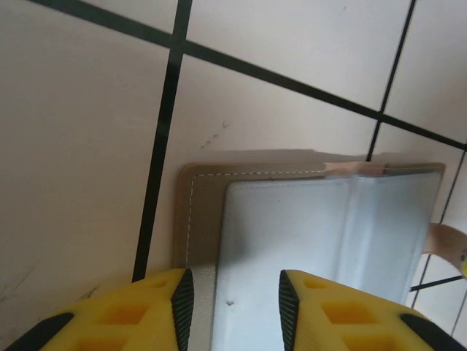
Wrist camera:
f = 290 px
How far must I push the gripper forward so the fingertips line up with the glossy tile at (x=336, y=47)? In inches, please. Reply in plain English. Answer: 2.0 inches forward.
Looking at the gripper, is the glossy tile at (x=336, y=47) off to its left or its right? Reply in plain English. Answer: Right, I think.
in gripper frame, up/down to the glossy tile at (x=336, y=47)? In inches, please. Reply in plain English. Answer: Looks like 2.7 inches up.
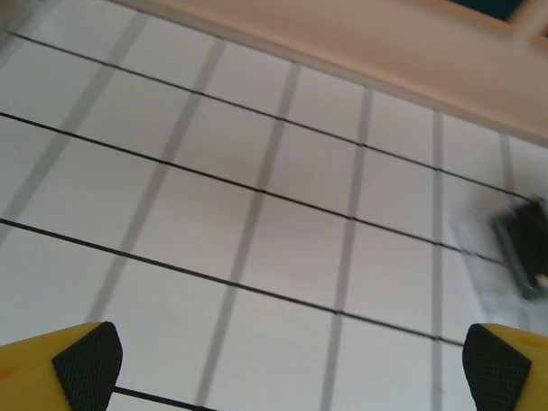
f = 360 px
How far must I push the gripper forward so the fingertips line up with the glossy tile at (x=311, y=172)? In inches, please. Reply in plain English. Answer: 11.8 inches forward.
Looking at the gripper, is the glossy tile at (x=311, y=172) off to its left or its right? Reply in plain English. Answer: Right, I think.
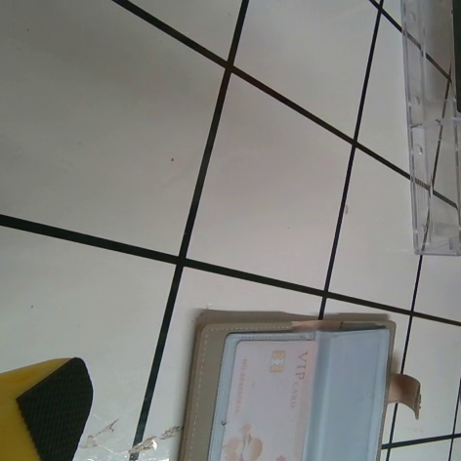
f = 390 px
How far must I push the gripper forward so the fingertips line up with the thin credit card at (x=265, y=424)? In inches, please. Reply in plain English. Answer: 2.7 inches forward.
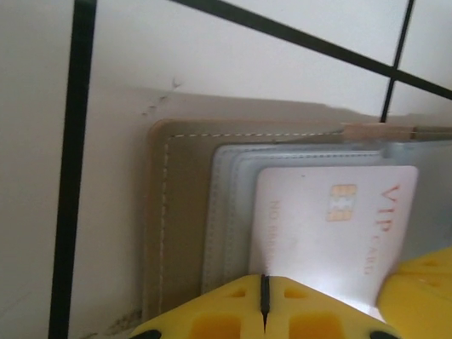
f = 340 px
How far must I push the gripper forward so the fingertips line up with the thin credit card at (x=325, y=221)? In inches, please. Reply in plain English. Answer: 0.5 inches forward.
